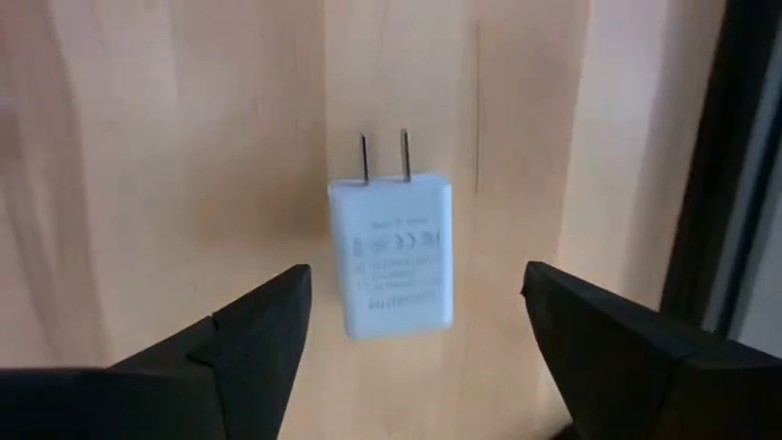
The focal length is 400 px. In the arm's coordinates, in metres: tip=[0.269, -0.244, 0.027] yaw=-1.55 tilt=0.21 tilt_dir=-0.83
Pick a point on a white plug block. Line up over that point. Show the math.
White plug block: at (391, 275)
Where the gripper would land: (416, 267)
Error right in the picture ≈ -0.008 m
Error up in the picture ≈ -0.003 m
Picture right, in the arm's axes = (cos(yaw), sin(yaw)) = (cos(-1.55), sin(-1.55)) = (0.021, -1.000)
Picture up, in the arm's axes = (-sin(yaw), cos(yaw)) = (1.000, 0.021)
Move = error right × picture right + error up × picture up = -0.008 × (0.021, -1.000) + (-0.003) × (1.000, 0.021) = (-0.003, 0.008) m
Goal = tip + move = (0.269, -0.244) + (-0.003, 0.008) = (0.266, -0.236) m
Distance to move = √((-0.003)² + 0.008²) = 0.009 m
Already lined up (within 0.02 m)? 0.009 < 0.02, so yes
